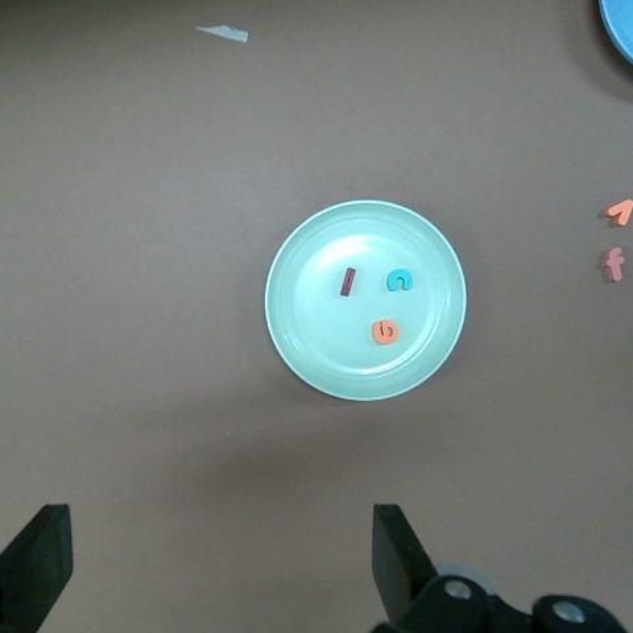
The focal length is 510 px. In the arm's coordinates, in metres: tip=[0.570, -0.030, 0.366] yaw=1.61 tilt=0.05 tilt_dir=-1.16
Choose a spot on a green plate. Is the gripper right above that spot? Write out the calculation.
Green plate: pixel (323, 323)
Going straight down, the gripper lands at: (264, 343)
Offset right in the image: about 0.062 m
Offset up in the image: about 0.021 m
Image right, in the arm's axes = (cos(yaw), sin(yaw)) = (cos(1.61), sin(1.61)) = (-0.039, 0.999)
Image up, in the arm's axes = (-sin(yaw), cos(yaw)) = (-0.999, -0.039)
Move = offset right * image right + offset up * image up = 0.062 * (-0.039, 0.999) + 0.021 * (-0.999, -0.039) = (-0.023, 0.061) m
Target = tip + move = (0.570, -0.030) + (-0.023, 0.061) = (0.547, 0.031) m
Length of the move = sqrt((-0.023)^2 + 0.061^2) = 0.065 m
Lined up (within 0.02 m)? 0.065 >= 0.02, so no
